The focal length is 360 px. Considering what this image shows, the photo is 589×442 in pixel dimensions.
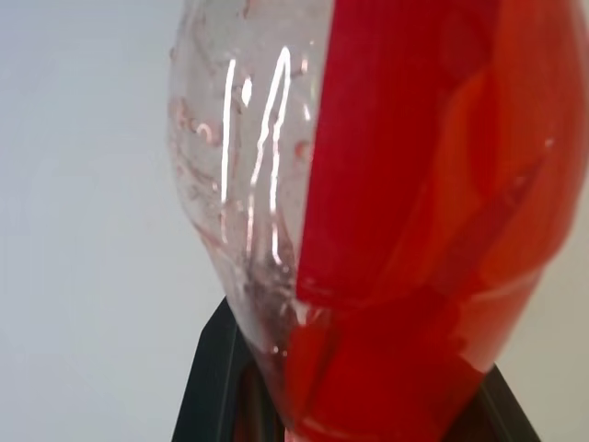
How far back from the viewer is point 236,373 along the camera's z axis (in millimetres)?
62

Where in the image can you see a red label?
(414, 166)

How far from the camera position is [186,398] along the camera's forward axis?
5.9 centimetres

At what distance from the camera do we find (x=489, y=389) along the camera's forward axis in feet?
0.220
